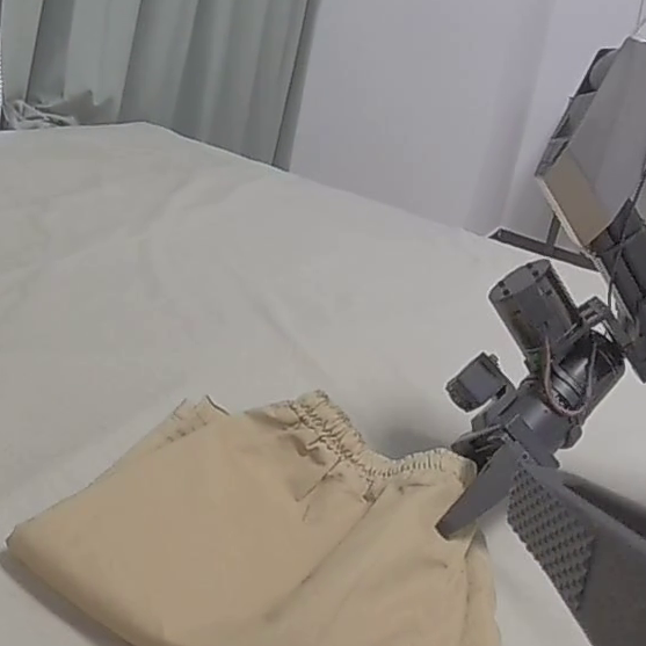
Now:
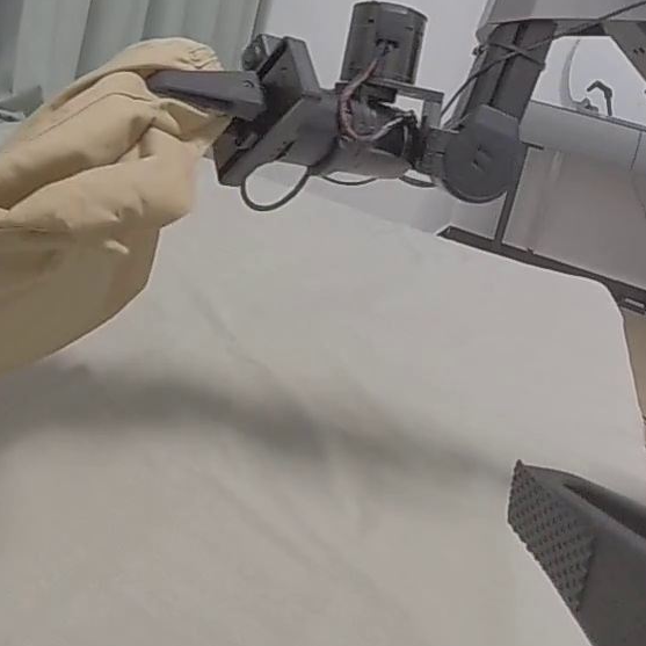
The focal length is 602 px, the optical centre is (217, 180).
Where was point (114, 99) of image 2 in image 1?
moved
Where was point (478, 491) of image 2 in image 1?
hidden
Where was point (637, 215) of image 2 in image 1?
out of view
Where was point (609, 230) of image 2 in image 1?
out of view
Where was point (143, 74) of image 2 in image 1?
moved
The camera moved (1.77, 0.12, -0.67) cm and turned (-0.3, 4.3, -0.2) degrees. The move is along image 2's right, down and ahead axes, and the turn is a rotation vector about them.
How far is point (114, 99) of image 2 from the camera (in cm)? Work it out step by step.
Same point in image 1: it moved, so can't triangulate
Depth ≈ 32.7 cm
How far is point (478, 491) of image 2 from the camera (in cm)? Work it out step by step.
Same point in image 1: hidden, so can't triangulate
Depth ≈ 45.4 cm
